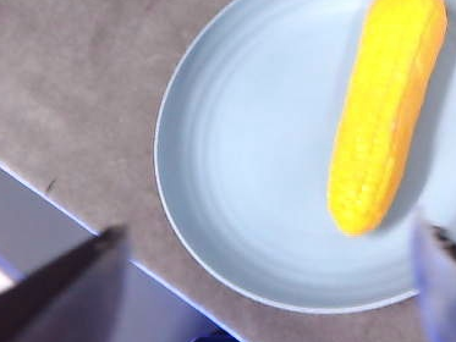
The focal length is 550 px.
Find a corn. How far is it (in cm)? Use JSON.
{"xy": [404, 31], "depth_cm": 26.9}
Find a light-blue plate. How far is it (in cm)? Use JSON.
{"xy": [252, 106], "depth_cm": 32.5}
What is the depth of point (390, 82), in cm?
26.1
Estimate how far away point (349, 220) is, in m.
0.252
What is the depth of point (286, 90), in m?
0.321
